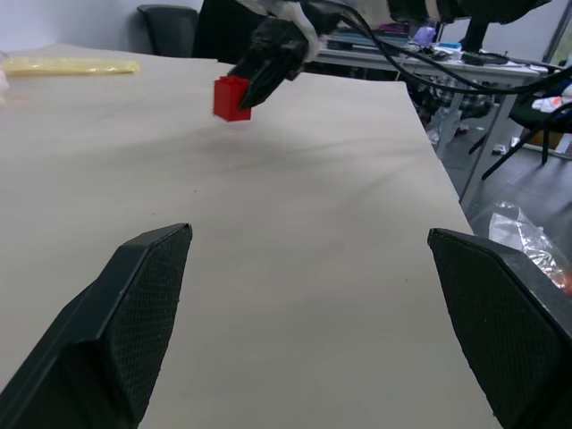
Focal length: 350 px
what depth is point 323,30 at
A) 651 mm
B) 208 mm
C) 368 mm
C
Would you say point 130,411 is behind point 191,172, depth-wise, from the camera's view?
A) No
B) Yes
A
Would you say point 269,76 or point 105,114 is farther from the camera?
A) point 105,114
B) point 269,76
A
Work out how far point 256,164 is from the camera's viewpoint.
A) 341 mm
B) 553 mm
A
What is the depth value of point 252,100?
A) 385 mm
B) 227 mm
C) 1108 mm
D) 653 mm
A
